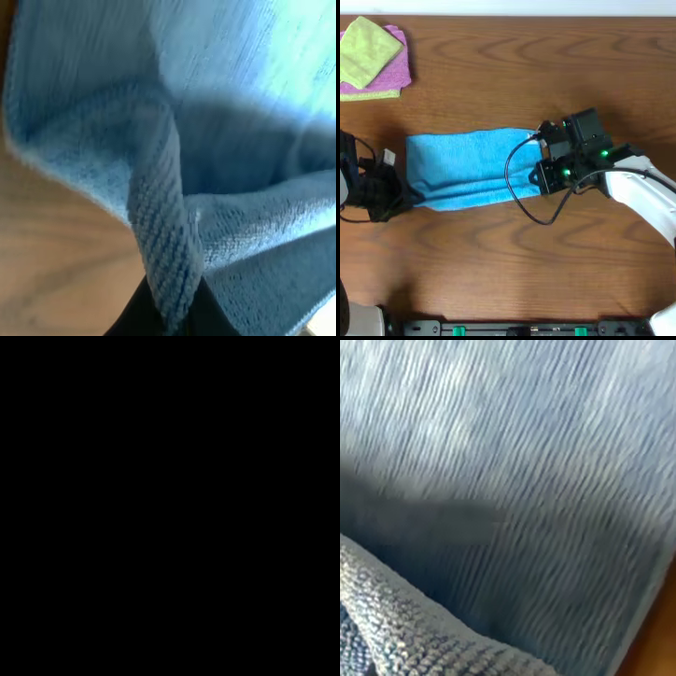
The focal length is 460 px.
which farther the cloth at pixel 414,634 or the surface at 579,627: the surface at 579,627
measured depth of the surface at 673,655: 5.2 inches
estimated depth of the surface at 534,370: 5.5 inches
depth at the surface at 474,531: 5.7 inches
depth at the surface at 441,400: 5.8 inches
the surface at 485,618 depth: 5.7 inches
